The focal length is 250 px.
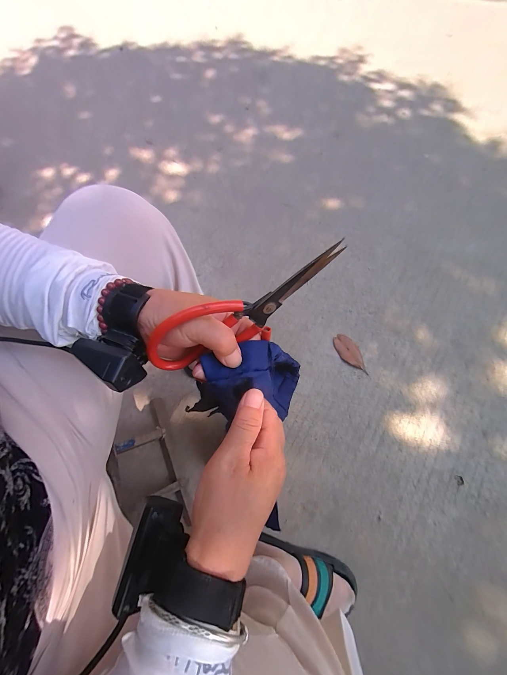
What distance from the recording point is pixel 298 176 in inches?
39.95

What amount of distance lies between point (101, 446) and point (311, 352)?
0.55 metres

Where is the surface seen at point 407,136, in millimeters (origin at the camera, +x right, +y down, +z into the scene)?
(610, -795, 1001)

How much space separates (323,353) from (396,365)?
0.21 meters

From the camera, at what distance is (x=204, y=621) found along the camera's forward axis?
15.0cm

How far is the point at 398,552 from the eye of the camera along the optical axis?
0.58m

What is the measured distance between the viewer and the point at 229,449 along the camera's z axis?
194 mm

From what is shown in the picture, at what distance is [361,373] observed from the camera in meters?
0.72

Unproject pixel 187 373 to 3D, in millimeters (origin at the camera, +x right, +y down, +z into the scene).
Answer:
(-193, 106, 741)

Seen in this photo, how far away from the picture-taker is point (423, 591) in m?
0.56

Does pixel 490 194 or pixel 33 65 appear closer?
pixel 490 194

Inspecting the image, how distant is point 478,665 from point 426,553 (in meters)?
0.18

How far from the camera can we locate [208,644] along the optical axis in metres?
0.14

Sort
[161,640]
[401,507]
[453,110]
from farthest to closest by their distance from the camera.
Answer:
[453,110] > [401,507] > [161,640]

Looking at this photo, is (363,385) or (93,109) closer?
(363,385)

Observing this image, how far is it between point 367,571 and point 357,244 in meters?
0.91

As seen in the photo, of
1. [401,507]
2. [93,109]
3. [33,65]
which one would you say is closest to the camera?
[401,507]

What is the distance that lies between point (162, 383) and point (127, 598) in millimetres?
593

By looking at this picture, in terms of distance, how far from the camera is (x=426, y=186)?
3.120 feet

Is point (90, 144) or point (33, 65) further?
point (33, 65)

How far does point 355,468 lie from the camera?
25.32 inches

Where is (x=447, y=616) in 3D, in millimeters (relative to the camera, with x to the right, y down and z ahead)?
(417, 600, 544)

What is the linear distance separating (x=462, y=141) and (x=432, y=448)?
1173 millimetres
